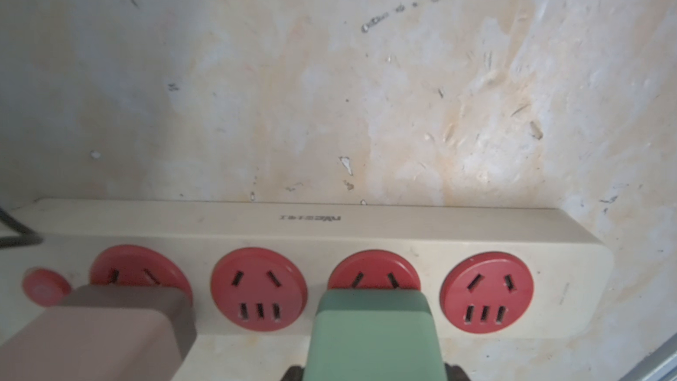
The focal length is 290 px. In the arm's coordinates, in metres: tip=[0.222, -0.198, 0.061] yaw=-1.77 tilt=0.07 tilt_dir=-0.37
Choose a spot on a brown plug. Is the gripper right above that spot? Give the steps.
Brown plug: pixel (88, 347)
Where the gripper would land: (364, 272)
Error right in the picture ≈ -0.082 m
Error up in the picture ≈ 0.015 m, ignoring height (the point only appears below the landing spot because of the viewpoint)
Picture right, in the arm's axes = (cos(yaw), sin(yaw)) = (cos(-1.77), sin(-1.77)) = (-0.198, -0.980)
Picture up, in the arm's axes = (-sin(yaw), cos(yaw)) = (0.980, -0.198)
Move = error right * picture right + error up * picture up = -0.082 * (-0.198, -0.980) + 0.015 * (0.980, -0.198) = (0.031, 0.077) m
New position = tip + move = (0.222, -0.198) + (0.031, 0.077) = (0.253, -0.121) m
Distance to move = sqrt(0.031^2 + 0.077^2) = 0.083 m
Lined up (within 0.02 m)? 0.083 >= 0.02, so no
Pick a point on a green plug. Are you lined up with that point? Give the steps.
Green plug: pixel (374, 351)
Where the gripper would land: (364, 272)
Error right in the picture ≈ 0.003 m
Error up in the picture ≈ 0.016 m, ignoring height (the point only appears below the landing spot because of the viewpoint)
Picture right, in the arm's axes = (cos(yaw), sin(yaw)) = (cos(-1.77), sin(-1.77)) = (-0.198, -0.980)
Picture up, in the arm's axes = (-sin(yaw), cos(yaw)) = (0.980, -0.198)
Move = error right * picture right + error up * picture up = 0.003 * (-0.198, -0.980) + 0.016 * (0.980, -0.198) = (0.015, -0.006) m
New position = tip + move = (0.222, -0.198) + (0.015, -0.006) = (0.237, -0.204) m
Distance to move = sqrt(0.015^2 + (-0.006)^2) = 0.016 m
Lined up (within 0.02 m)? 0.016 < 0.02, so yes
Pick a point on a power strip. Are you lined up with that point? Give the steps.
Power strip: pixel (389, 230)
Where the gripper would land: (364, 272)
Error right in the picture ≈ 0.010 m
Error up in the picture ≈ 0.034 m
Picture right, in the arm's axes = (cos(yaw), sin(yaw)) = (cos(-1.77), sin(-1.77)) = (-0.198, -0.980)
Picture up, in the arm's axes = (-sin(yaw), cos(yaw)) = (0.980, -0.198)
Move = error right * picture right + error up * picture up = 0.010 * (-0.198, -0.980) + 0.034 * (0.980, -0.198) = (0.031, -0.017) m
New position = tip + move = (0.222, -0.198) + (0.031, -0.017) = (0.253, -0.215) m
Distance to move = sqrt(0.031^2 + (-0.017)^2) = 0.035 m
Lined up (within 0.02 m)? 0.035 >= 0.02, so no
